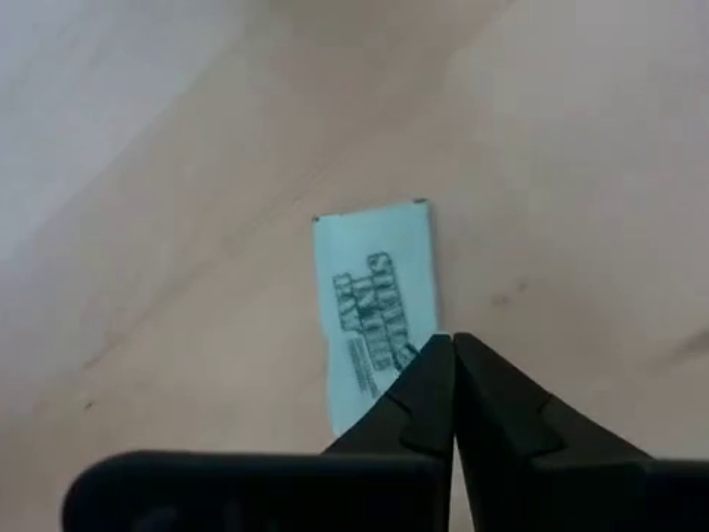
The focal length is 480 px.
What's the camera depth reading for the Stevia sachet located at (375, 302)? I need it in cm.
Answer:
approx. 13.4 centimetres
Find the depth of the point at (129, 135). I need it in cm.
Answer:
approx. 15.4 centimetres
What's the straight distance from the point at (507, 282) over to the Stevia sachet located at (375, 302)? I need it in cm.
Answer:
approx. 3.7 centimetres
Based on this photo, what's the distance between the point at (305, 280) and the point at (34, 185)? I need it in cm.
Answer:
approx. 9.6 centimetres
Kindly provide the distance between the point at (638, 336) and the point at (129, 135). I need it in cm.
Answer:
approx. 16.0 centimetres
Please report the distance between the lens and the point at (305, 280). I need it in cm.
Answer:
approx. 14.0 centimetres
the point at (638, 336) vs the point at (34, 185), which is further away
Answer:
the point at (34, 185)
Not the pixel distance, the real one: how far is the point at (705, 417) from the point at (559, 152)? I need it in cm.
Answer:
approx. 7.9 centimetres
